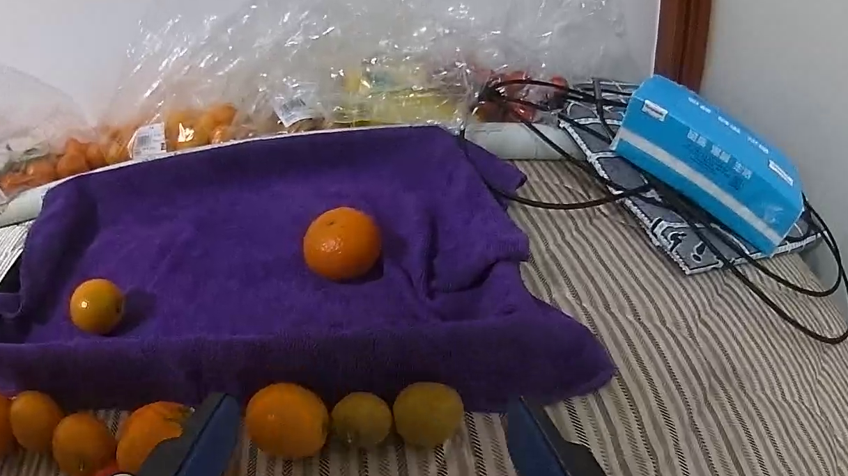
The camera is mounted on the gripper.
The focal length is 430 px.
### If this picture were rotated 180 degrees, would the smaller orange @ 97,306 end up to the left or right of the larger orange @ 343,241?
right

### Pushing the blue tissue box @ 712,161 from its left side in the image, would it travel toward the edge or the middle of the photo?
the edge

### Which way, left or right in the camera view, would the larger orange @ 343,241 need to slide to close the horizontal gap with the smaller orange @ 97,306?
left

